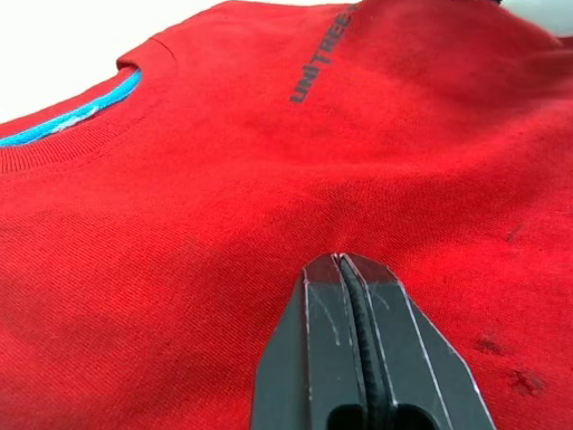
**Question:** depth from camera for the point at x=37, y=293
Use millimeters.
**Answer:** 95 millimeters, roughly.

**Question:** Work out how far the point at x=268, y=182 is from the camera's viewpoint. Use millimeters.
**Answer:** Roughly 113 millimeters.

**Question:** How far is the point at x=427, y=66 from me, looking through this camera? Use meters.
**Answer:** Its depth is about 0.154 meters.

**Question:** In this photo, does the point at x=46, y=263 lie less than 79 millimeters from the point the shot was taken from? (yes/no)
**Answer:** no

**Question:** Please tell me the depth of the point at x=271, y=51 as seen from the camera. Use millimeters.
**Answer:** Estimated at 176 millimeters.

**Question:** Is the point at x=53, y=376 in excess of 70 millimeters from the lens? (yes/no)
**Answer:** yes

